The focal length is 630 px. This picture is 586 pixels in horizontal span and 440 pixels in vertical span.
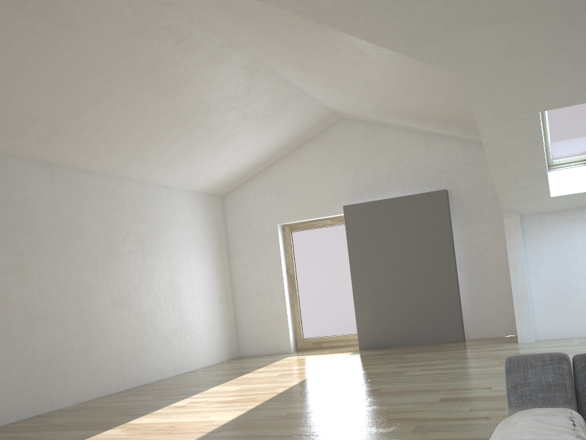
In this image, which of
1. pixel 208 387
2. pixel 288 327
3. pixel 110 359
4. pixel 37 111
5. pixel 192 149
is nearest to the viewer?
pixel 37 111

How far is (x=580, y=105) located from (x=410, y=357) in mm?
3534

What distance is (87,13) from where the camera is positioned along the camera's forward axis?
18.1 feet

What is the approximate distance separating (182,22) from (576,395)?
5.30 metres

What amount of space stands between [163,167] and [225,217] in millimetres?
2258

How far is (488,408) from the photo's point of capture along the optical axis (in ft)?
14.2

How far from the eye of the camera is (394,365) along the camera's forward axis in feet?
23.6

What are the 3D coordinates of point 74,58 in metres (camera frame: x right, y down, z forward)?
(-1.98, -1.46, 5.97)

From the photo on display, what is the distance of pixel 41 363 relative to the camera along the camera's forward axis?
22.3 feet

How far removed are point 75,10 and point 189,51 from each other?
1.43 meters

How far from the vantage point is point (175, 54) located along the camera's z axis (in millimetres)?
6599

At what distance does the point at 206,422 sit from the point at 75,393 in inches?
108

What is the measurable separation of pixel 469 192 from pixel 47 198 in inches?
227

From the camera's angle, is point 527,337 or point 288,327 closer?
point 527,337

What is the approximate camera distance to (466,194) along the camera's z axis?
30.5 ft

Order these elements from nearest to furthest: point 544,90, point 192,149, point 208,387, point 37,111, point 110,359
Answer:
point 544,90 → point 37,111 → point 208,387 → point 110,359 → point 192,149

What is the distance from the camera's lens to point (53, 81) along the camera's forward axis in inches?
242

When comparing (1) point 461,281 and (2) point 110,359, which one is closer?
(2) point 110,359

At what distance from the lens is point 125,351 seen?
8034mm

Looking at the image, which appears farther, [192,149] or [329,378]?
[192,149]

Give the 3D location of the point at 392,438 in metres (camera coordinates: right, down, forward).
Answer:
(0.62, 1.37, 3.79)

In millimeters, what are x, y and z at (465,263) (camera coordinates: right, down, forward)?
(2581, 653, 9241)

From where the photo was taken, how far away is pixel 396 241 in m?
9.37
